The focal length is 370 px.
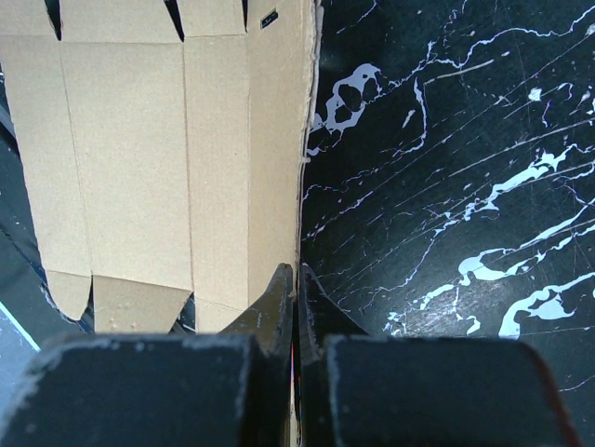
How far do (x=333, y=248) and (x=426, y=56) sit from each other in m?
0.124

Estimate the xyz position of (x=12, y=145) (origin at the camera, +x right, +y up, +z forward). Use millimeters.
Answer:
(-225, 64, 281)

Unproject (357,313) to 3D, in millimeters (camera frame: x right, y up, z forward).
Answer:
(38, -58, 247)

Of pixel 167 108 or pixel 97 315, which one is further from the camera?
pixel 97 315

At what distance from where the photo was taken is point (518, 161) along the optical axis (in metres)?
0.200

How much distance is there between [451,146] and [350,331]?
161 mm

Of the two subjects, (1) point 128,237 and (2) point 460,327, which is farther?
(1) point 128,237

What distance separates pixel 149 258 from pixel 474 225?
0.739 ft

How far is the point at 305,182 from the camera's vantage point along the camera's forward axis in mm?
231

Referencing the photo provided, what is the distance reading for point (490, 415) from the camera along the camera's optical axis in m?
0.030

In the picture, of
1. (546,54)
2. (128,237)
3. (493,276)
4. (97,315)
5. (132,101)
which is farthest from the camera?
(97,315)

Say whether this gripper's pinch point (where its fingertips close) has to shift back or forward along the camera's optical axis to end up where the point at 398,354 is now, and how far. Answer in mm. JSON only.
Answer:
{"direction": "back", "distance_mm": 116}

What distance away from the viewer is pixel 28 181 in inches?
11.10

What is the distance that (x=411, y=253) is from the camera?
0.227 m

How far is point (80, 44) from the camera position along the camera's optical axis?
0.238 m

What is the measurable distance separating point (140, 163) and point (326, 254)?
0.470 ft

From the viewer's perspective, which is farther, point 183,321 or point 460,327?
point 183,321

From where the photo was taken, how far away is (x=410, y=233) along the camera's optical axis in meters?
0.224

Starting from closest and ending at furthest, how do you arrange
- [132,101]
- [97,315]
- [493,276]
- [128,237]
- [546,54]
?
1. [546,54]
2. [493,276]
3. [132,101]
4. [128,237]
5. [97,315]

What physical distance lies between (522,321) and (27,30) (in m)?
0.374

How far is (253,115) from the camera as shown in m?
0.224

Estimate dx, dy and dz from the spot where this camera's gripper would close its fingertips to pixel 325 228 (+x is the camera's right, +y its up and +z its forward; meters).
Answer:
(0.018, 0.019, 0.088)

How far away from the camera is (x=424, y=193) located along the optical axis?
0.216 m

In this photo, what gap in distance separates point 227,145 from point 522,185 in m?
0.176

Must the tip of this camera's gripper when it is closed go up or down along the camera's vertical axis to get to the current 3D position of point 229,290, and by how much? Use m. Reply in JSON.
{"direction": "down", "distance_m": 0.026}

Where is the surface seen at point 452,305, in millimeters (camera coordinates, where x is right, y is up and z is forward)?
(96, -50, 229)

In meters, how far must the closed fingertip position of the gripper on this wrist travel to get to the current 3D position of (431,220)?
0.109
